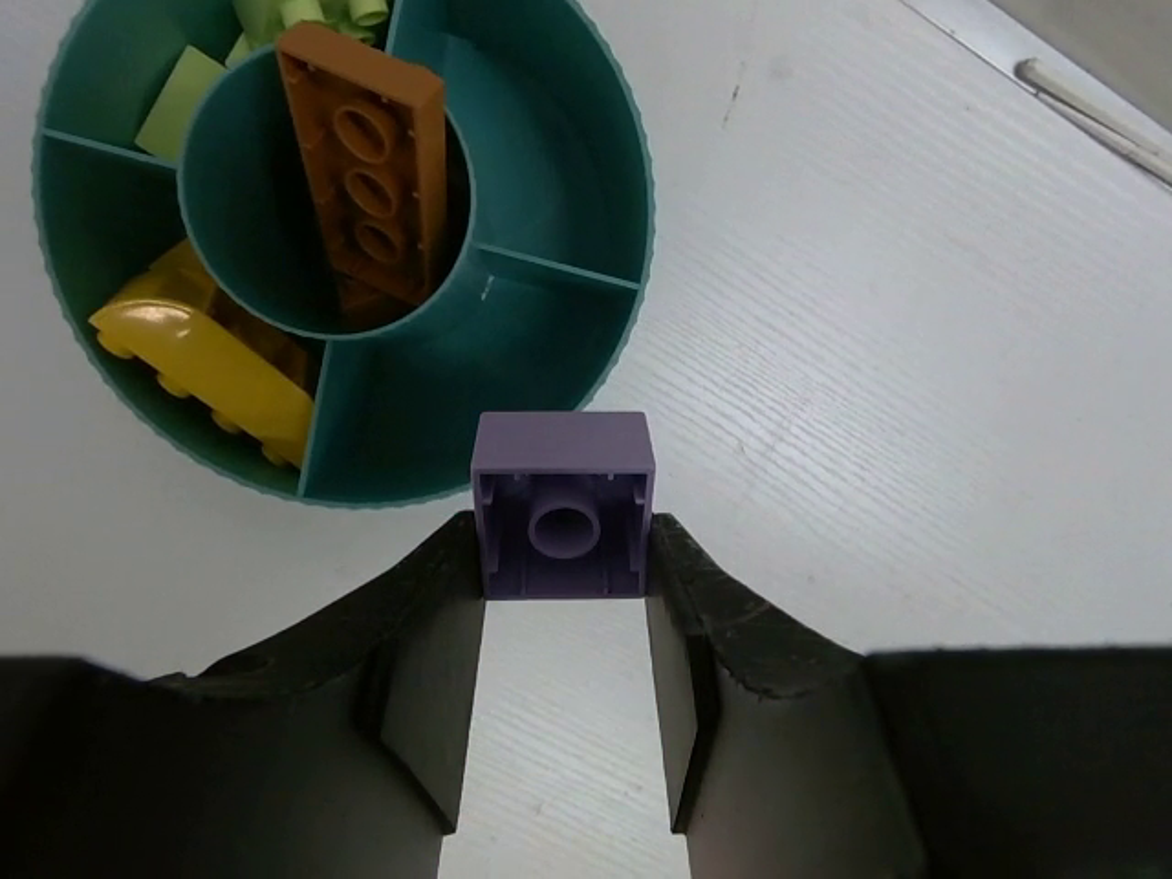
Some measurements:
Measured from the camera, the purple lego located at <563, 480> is 0.134 meters away.
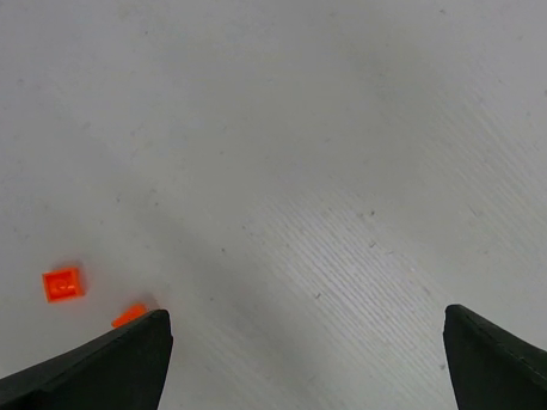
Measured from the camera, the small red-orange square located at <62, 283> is 0.248 meters away.
